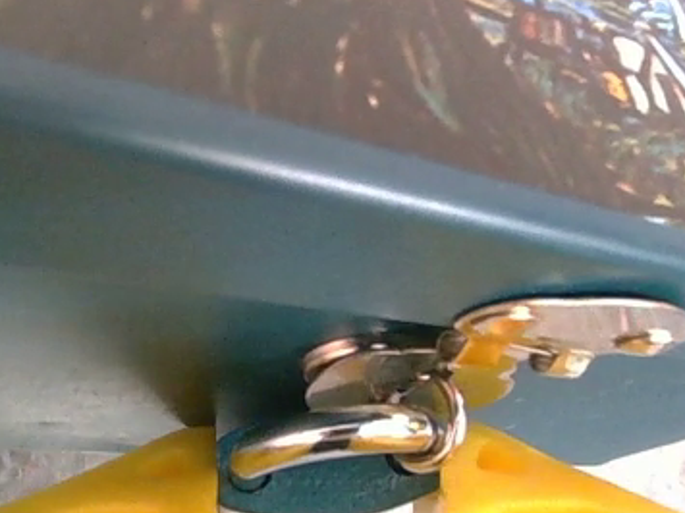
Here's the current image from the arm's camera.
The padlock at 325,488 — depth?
4 in
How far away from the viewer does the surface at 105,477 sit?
3 in
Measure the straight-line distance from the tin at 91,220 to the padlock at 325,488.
2 in
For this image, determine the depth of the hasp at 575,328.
3 in
